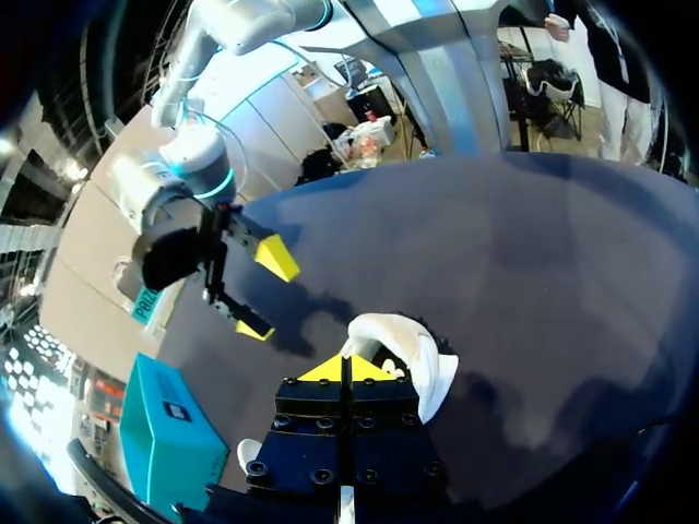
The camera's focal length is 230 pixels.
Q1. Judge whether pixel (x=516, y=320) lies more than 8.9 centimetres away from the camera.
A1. yes

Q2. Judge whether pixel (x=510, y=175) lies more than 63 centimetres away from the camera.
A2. no

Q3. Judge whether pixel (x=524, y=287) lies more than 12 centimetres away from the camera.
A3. yes

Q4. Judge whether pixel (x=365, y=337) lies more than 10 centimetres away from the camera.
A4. yes

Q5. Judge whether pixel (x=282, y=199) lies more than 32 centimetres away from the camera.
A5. yes

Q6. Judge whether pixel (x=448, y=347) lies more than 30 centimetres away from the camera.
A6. no

